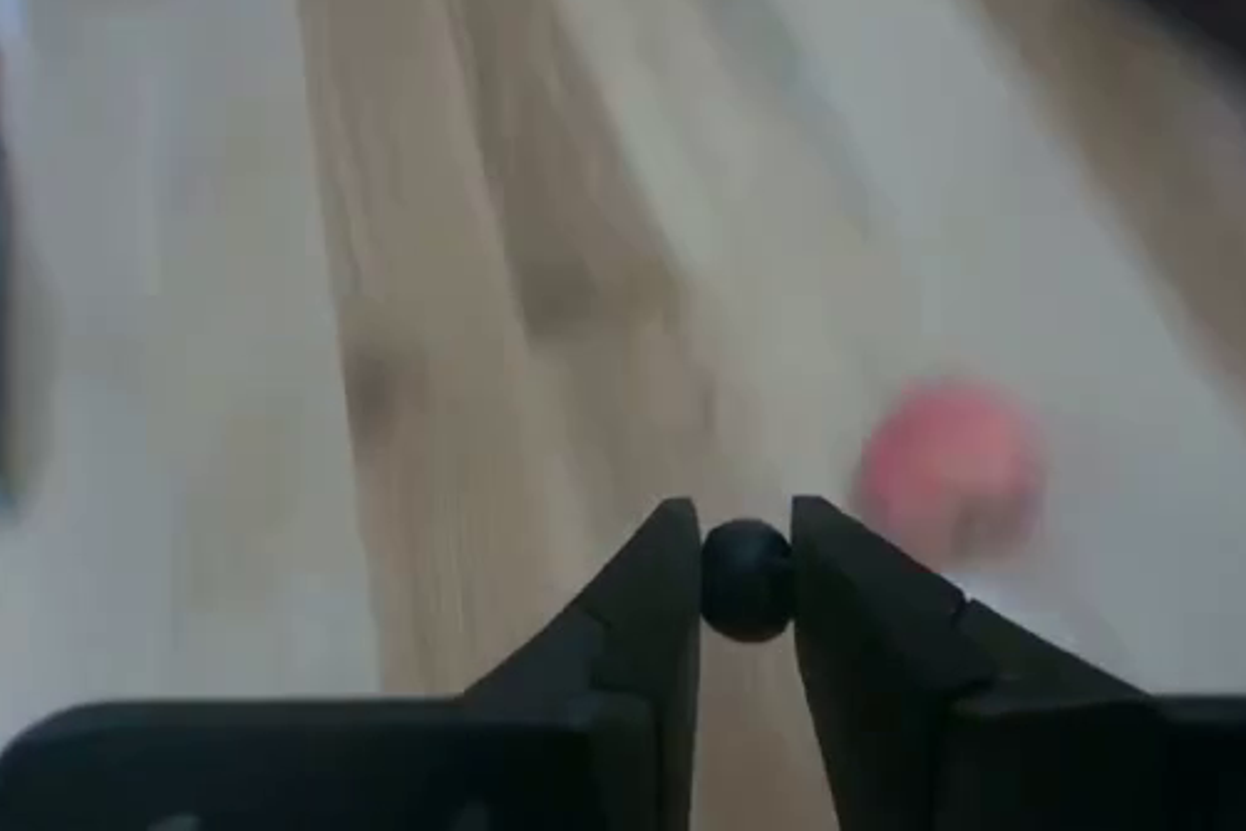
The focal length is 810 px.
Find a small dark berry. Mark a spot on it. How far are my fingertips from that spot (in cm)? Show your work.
Where the fingertips would meet: pixel (744, 528), depth ≈ 10.9 cm
Small dark berry: pixel (743, 574), depth ≈ 9.6 cm
Forward = object depth - fingertip depth = 9.6 - 10.9 = -1.3 cm
Right of the fingertips ≈ -0.1 cm
Down from the fingertips ≈ 0.3 cm
Straight-line distance = √(forward² + right² + down²) = √((-1.3)² + (-0.1)² + 0.3²) = 1.3 cm
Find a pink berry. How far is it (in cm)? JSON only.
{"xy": [949, 465], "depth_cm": 13.8}
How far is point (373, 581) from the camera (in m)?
0.164
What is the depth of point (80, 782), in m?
0.036
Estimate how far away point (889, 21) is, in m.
0.208
